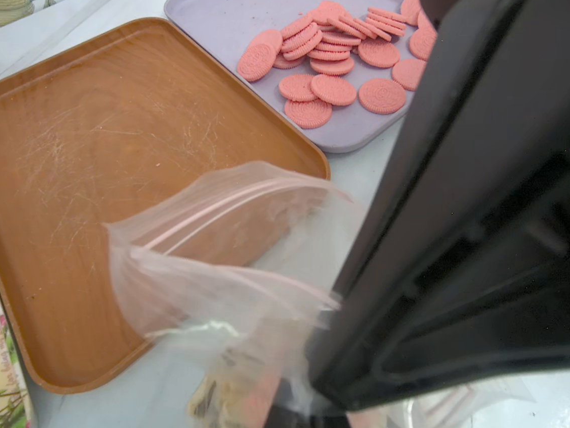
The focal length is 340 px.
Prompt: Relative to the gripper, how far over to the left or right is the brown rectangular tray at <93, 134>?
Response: Left: 19 cm.

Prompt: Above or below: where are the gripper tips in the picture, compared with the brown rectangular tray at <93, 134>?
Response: Below.

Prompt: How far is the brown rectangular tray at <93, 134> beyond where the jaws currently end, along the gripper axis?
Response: 23 cm.

